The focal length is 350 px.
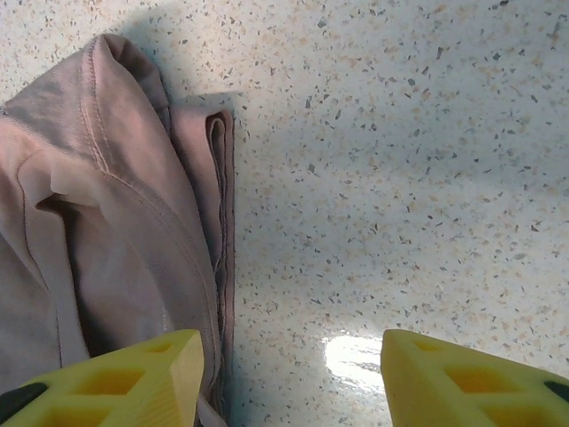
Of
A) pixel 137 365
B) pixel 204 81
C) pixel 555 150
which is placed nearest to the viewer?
pixel 137 365

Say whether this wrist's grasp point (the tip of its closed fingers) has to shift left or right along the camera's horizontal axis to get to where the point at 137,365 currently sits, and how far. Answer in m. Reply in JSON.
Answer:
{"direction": "left", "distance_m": 0.032}

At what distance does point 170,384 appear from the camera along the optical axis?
0.072 metres

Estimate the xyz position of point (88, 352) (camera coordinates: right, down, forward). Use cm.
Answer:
(-12.5, 8.6, 21.8)

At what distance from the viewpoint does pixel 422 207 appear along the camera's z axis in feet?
0.512

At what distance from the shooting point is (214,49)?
0.184 meters

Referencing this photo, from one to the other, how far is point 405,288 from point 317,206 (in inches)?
2.24

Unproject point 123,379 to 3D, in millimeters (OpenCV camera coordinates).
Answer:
(-34, 34, 72)

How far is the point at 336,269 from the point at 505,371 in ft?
0.356

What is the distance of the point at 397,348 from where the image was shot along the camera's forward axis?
8.0 centimetres

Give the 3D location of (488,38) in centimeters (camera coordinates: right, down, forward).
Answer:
(8.2, -7.2, 14.0)

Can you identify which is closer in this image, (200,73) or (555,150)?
(555,150)

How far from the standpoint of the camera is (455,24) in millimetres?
143

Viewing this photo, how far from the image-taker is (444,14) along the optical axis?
14.4 cm

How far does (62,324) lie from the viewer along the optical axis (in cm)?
21.6

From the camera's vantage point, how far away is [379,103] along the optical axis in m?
0.158

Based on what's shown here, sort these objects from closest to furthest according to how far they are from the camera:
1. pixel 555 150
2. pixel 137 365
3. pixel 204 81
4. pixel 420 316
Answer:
pixel 137 365
pixel 555 150
pixel 420 316
pixel 204 81

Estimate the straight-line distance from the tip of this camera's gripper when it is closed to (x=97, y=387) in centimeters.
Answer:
4.6

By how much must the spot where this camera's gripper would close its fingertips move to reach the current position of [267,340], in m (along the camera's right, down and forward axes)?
(-0.012, 0.034, 0.100)

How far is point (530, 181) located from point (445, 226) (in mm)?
37

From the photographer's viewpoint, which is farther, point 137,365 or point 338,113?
point 338,113

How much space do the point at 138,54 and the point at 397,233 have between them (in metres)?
0.167

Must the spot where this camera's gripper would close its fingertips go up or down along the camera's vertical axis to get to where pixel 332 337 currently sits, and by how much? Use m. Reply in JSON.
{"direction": "down", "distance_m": 0.028}

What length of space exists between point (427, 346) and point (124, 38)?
7.80 inches

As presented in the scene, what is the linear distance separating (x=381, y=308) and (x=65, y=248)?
0.190m

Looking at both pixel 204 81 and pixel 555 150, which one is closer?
pixel 555 150

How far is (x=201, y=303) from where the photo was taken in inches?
7.09
